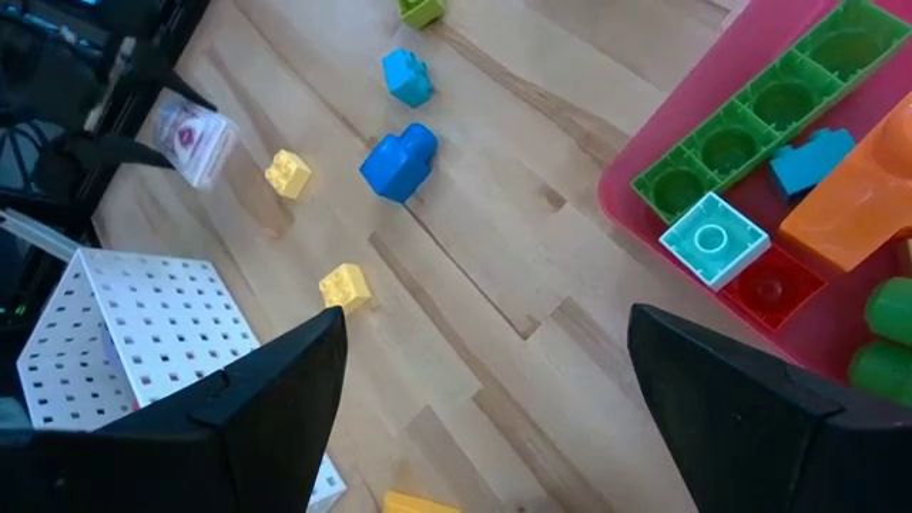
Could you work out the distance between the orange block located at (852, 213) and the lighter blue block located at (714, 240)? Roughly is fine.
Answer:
5 cm
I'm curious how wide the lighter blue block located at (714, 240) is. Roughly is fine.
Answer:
3 cm
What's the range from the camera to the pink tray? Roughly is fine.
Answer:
23 cm
